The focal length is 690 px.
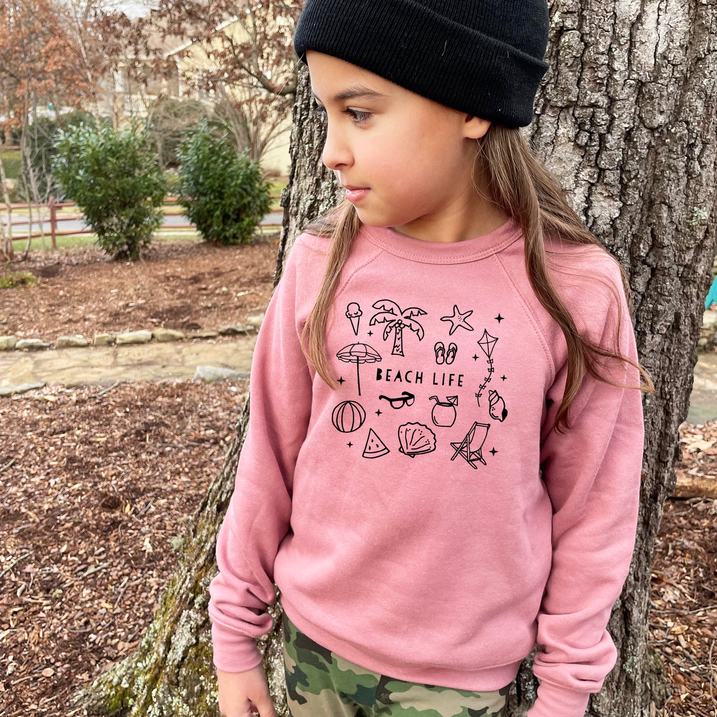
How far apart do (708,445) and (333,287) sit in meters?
3.51

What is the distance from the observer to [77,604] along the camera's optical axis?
103 inches

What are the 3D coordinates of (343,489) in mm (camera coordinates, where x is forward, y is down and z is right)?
(1317, 251, -28)

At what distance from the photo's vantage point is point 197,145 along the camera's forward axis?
10.7m

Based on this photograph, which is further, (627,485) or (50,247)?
(50,247)

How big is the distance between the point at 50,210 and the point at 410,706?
12.6 metres

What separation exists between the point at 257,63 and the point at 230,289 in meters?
3.72

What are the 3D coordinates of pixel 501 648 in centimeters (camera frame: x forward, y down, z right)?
(129, 54, 27)

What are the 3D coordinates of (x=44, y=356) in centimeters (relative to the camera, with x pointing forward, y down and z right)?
(598, -2, -272)

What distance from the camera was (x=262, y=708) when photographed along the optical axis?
58.9 inches

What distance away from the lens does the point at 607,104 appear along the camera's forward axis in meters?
1.48

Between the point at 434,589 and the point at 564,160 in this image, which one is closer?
the point at 434,589

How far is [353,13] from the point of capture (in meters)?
1.08

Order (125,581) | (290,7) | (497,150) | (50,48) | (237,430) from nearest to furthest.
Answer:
(497,150) → (237,430) → (125,581) → (290,7) → (50,48)

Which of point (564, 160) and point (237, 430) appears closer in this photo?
point (564, 160)

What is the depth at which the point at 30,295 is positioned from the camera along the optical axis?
814cm

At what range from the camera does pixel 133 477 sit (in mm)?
3434

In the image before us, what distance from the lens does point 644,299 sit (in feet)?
5.29

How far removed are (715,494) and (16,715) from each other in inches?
120

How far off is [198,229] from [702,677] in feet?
33.8

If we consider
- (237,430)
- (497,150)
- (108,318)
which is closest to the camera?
(497,150)

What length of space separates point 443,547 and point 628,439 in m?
0.40

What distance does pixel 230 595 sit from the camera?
1.43 meters
